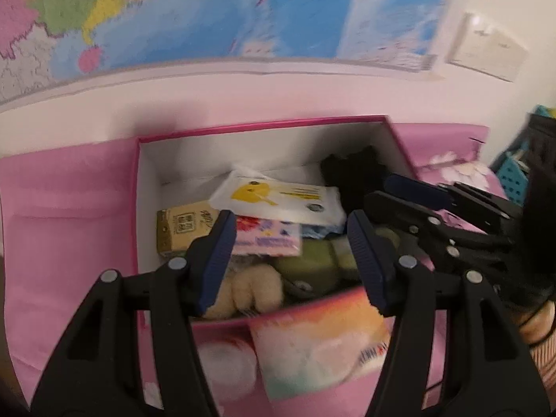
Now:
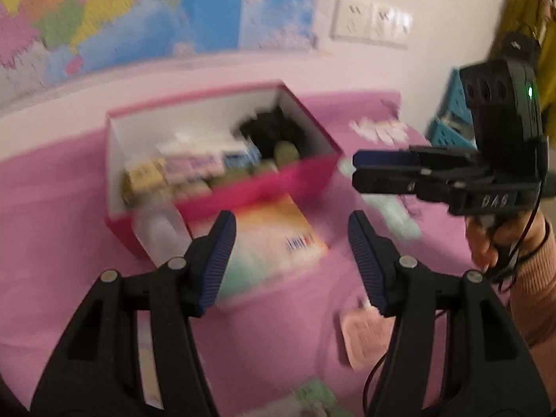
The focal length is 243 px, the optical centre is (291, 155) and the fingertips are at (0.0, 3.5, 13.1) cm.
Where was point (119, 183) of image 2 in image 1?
[153, 227]
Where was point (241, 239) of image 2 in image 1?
[311, 345]
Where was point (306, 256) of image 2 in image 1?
[375, 364]
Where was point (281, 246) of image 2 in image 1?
[353, 358]
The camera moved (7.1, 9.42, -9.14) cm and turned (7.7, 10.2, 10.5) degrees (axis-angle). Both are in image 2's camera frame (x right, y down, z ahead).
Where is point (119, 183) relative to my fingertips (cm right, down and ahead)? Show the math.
Same point in image 1: (153, 227)
Lens distortion: too large to triangulate
Depth ≈ 25.5 cm
Right of the camera ≈ -22.3 cm
Down from the camera ≈ 3.6 cm
From the fingertips = (right, down, depth) − fingertips = (-22.3, 3.6, 25.5) − (0.0, 3.5, 13.1) = (-22.3, 0.1, 12.4) cm
Between the fingers? no
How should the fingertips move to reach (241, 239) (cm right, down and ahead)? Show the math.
Same point in image 1: (311, 345)
Lens distortion: too large to triangulate
Depth ≈ 22.7 cm
Right of the camera ≈ -4.9 cm
Down from the camera ≈ 8.3 cm
From the fingertips = (right, down, depth) − fingertips = (-4.9, 8.3, 22.7) − (0.0, 3.5, 13.1) = (-4.9, 4.8, 9.6) cm
Between the fingers? no
